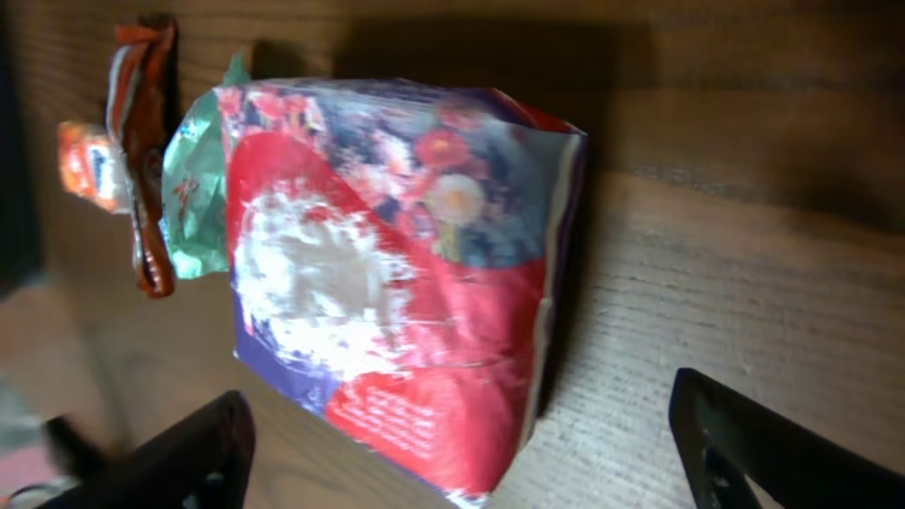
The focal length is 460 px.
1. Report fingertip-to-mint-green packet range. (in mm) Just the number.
184
